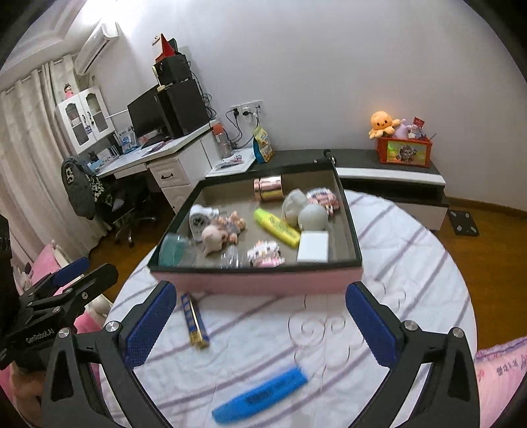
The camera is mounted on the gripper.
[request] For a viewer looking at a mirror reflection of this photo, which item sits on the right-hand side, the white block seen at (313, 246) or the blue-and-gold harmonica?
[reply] the blue-and-gold harmonica
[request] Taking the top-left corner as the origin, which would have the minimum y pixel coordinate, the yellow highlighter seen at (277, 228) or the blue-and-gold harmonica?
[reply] the yellow highlighter
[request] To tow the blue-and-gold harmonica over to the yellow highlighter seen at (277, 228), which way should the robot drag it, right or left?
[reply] right
